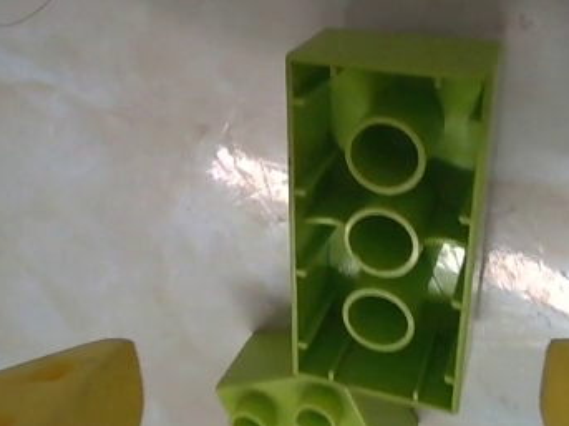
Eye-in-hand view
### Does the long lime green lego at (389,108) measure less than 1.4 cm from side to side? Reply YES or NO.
NO

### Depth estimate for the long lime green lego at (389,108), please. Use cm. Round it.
10 cm

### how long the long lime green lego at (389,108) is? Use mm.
65 mm

